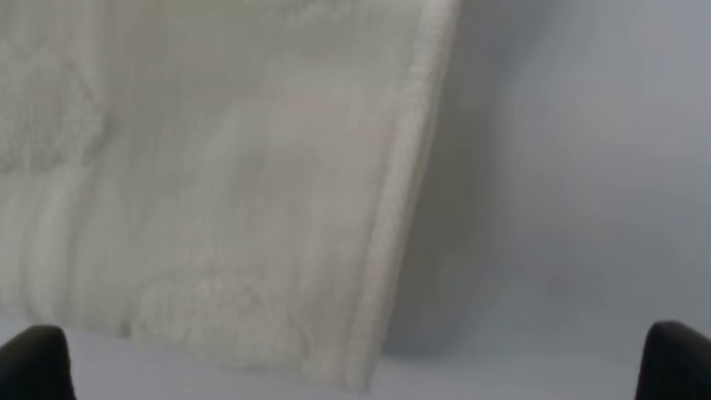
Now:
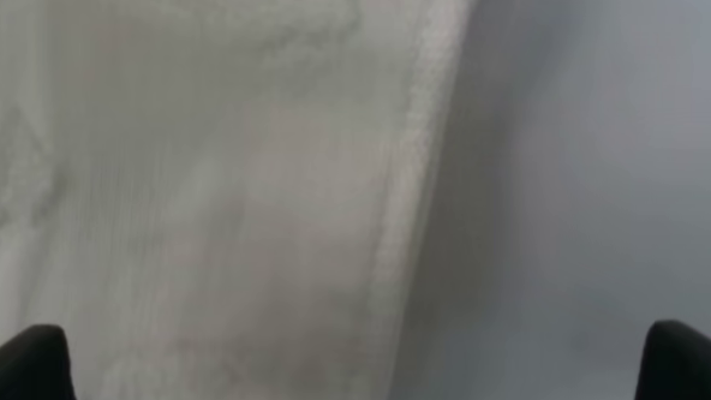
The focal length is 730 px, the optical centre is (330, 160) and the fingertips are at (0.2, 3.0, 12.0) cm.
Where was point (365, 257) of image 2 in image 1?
[371, 193]
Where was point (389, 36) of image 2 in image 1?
out of view
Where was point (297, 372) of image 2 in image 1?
[310, 296]
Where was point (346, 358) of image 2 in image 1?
[353, 281]
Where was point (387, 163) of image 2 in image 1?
[391, 112]
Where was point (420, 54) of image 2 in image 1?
[423, 13]
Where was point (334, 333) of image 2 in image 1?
[343, 260]
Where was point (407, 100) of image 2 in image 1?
[410, 55]
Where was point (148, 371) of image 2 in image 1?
[180, 293]
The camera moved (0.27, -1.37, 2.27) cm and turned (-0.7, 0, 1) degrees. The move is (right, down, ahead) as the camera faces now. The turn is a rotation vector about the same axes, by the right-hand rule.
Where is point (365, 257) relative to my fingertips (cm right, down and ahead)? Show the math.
In image 1: (371, 193)
Lens distortion: small
Corrected for the turn = (371, 193) rotated by (0.7, 0, -1) degrees = (371, 183)
Shift in y = 183 - 257 = -74 px
Pixels from centre = 183 - 160 = 23 px
Depth = (focal length · move down - pixels from centre · move ahead) / shift = (730 · (-1.37) - 23 · 2.27) / (-74) = (-1000.1 - 52.21) / (-74) = -1052.31 / (-74) = 14.2 cm
Right of the camera = (x - centre x) · depth / focal length = (365 - 330) · 14.2 / 730 = 0.7 cm
Down from the camera = (y - centre y) · depth / focal length = (257 - 160) · 14.2 / 730 = 1.9 cm
Offset = (right, down, depth) - fingertips = (0.7, 1.9, 14.2) - (0.2, 3.0, 12.0) = (0.5, -1.1, 2.2) cm
Between the fingers? no
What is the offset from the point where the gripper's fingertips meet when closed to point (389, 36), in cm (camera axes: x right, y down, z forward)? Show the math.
In image 1: out of view, so can't triangulate
Depth ≈ 12.6 cm
Right of the camera = (x - centre x) · depth / focal length = (389 - 330) · 12.6 / 730 = 1.0 cm
Down from the camera = (y - centre y) · depth / focal length = (36 - 160) · 12.6 / 730 = -2.1 cm
Offset = (right, down, depth) - fingertips = (1.0, -2.1, 12.6) - (0.2, 3.0, 12.0) = (0.8, -5.1, 0.6) cm
Between the fingers? no
